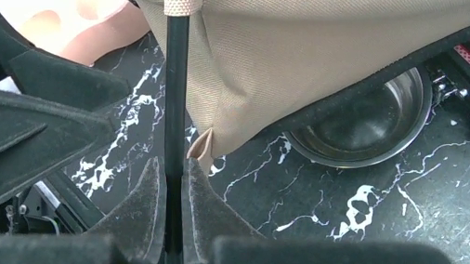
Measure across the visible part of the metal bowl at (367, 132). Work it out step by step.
Real span ≈ 11.2 cm
Edges: (309, 159), (431, 97)
Span in pixels = √((431 - 309)² + (159 - 97)²) = 137 px
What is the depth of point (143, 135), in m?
0.525
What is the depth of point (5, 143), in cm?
20.2
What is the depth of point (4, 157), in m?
0.207
